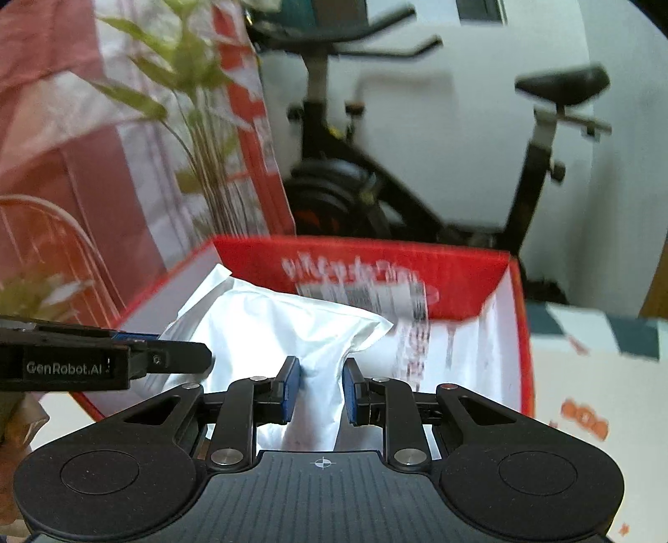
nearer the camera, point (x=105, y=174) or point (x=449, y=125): Point (x=105, y=174)
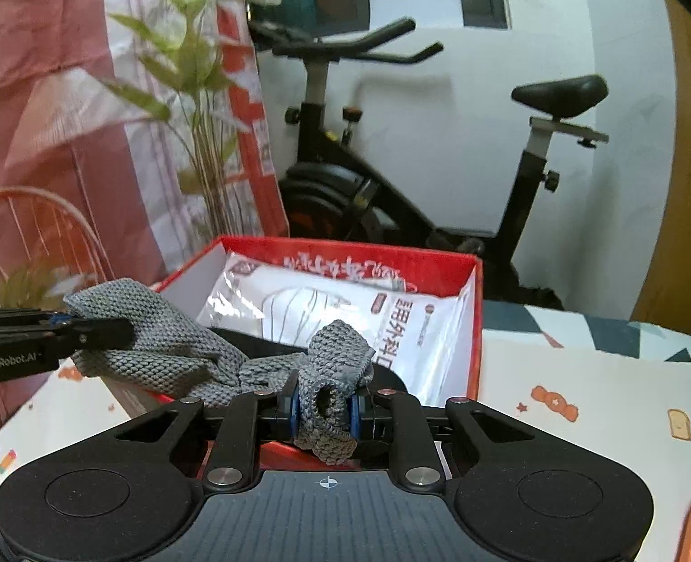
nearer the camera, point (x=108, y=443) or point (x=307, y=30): Point (x=108, y=443)
